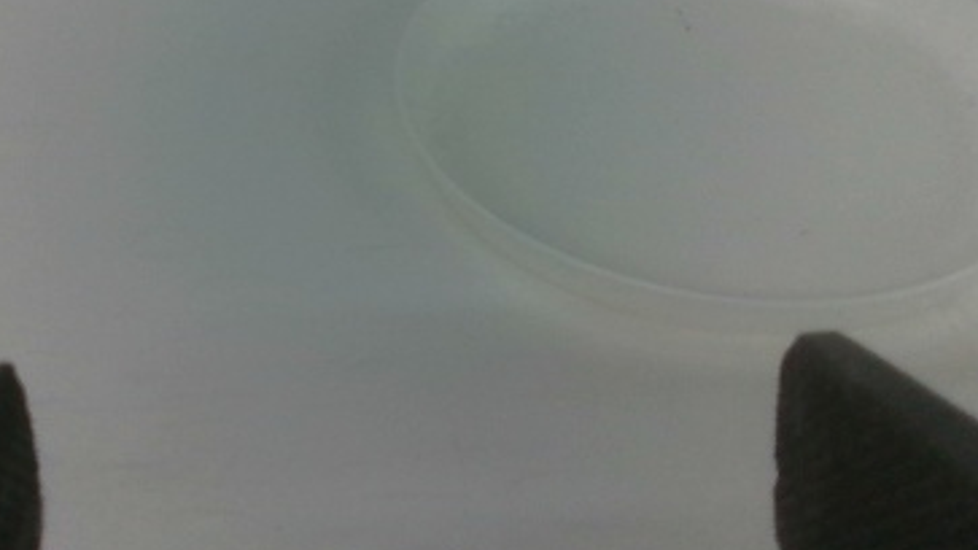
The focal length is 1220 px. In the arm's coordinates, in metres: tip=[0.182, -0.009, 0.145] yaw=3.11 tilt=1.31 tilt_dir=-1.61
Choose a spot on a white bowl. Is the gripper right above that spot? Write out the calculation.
White bowl: at (734, 138)
Going straight down, the gripper lands: below the picture
Offset right in the picture ~ 0.105 m
Offset up in the picture ~ 0.211 m
Picture right, in the arm's axes = (cos(yaw), sin(yaw)) = (cos(3.11), sin(3.11)) = (-1.000, 0.032)
Picture up, in the arm's axes = (-sin(yaw), cos(yaw)) = (-0.032, -1.000)
Move = offset right * picture right + offset up * picture up = 0.105 * (-1.000, 0.032) + 0.211 * (-0.032, -1.000) = (-0.112, -0.208) m
New position = tip + move = (0.182, -0.009) + (-0.112, -0.208) = (0.070, -0.217) m
Length of the move = sqrt((-0.112)**2 + (-0.208)**2) = 0.236 m
Lined up (within 0.02 m)? 0.236 >= 0.02, so no
